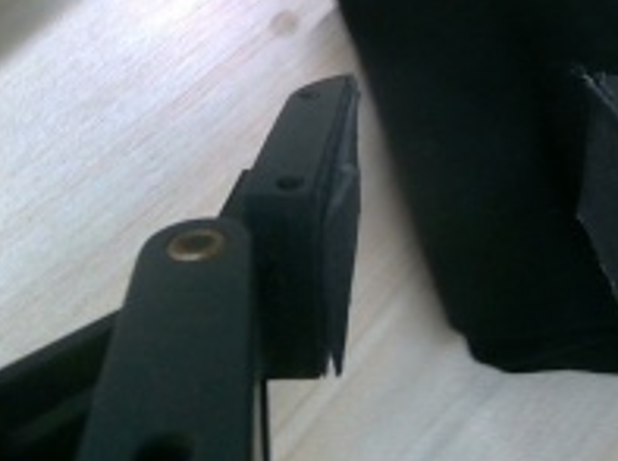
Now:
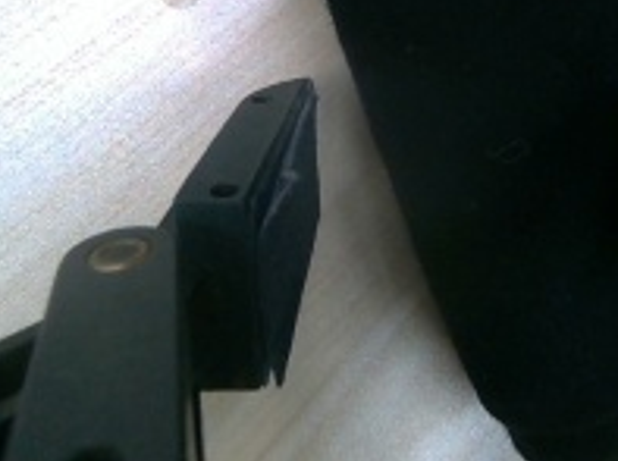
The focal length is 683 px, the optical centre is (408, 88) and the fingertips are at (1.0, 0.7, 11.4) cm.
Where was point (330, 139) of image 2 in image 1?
[366, 137]
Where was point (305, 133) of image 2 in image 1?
[353, 128]
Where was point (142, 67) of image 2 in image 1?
[260, 77]
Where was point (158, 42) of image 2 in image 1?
[270, 60]
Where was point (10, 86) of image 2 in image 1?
[175, 90]
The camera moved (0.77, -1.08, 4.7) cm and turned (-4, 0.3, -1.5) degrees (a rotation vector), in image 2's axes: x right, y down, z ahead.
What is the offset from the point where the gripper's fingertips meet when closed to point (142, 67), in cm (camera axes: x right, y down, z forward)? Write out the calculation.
In image 1: (260, 77)
Lens distortion: small
With the camera's turn undone = (260, 77) rotated by (4, -0.3, 1.5) degrees = (257, 25)
Parallax in x = 257 - 142 = 115 px
Pixels from centre = 257 - 408 = -151 px
Depth = (focal length × move right - pixels from centre × move ahead) / parallax = (683 × 0.77 - (-151) × 4.7) / 115 = (525.91 - (-709.7)) / 115 = 1235.61 / 115 = 10.7 cm
Right of the camera = (x - centre x) × depth / focal length = (142 - 408) × 10.7 / 683 = -4.2 cm
Down from the camera = (y - centre y) × depth / focal length = (67 - 88) × 10.7 / 683 = -0.3 cm
From the fingertips = (right, down, depth) - fingertips = (-4.2, -0.3, 10.7) - (1.0, 0.7, 11.4) = (-5.2, -1.0, -0.7) cm
Is that point where the fingertips would close? no
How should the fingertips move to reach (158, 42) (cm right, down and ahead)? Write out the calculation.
In image 1: (270, 60)
Lens distortion: small
With the camera's turn undone = (270, 60) rotated by (4, -0.3, 1.5) degrees = (267, 8)
Parallax in x = 267 - 158 = 109 px
Pixels from centre = 267 - 408 = -141 px
Depth = (focal length × move right - pixels from centre × move ahead) / parallax = (683 × 0.77 - (-141) × 4.7) / 109 = (525.91 - (-662.7)) / 109 = 1188.61 / 109 = 10.9 cm
Right of the camera = (x - centre x) × depth / focal length = (158 - 408) × 10.9 / 683 = -4.0 cm
Down from the camera = (y - centre y) × depth / focal length = (42 - 88) × 10.9 / 683 = -0.7 cm
From the fingertips = (right, down, depth) - fingertips = (-4.0, -0.7, 10.9) - (1.0, 0.7, 11.4) = (-5.0, -1.4, -0.5) cm
Is that point where the fingertips would close? maybe
